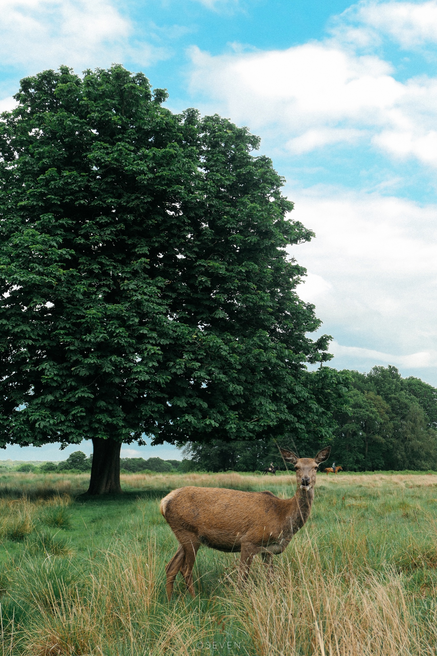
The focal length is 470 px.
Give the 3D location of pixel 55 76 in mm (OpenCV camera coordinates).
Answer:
(-6281, -9673, 17969)

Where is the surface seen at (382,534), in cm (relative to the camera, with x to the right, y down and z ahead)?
(278, 350, 794)

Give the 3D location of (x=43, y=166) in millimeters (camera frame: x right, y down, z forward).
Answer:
(-6133, -5667, 16391)

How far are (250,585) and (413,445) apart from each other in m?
60.5

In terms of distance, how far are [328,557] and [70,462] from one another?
52987mm

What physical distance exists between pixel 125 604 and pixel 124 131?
1596cm

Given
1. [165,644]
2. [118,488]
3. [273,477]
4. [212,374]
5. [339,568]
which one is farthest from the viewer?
[273,477]

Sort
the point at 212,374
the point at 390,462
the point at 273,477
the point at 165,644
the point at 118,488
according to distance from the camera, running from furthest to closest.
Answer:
the point at 390,462 → the point at 273,477 → the point at 118,488 → the point at 212,374 → the point at 165,644

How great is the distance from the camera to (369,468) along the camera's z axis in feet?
199

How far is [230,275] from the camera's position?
1650cm

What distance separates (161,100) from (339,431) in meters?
51.7

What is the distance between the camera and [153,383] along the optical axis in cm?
1511

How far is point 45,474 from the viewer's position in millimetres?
33406

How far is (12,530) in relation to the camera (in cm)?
984

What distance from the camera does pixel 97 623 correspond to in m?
4.52

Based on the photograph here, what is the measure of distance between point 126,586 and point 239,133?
18184 millimetres

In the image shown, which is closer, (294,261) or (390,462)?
(294,261)

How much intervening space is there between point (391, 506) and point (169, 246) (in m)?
11.1

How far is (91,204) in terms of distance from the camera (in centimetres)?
1549

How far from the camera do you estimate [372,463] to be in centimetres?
6084

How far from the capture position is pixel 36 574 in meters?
5.84

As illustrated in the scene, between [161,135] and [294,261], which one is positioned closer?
[161,135]

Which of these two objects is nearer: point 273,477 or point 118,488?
point 118,488
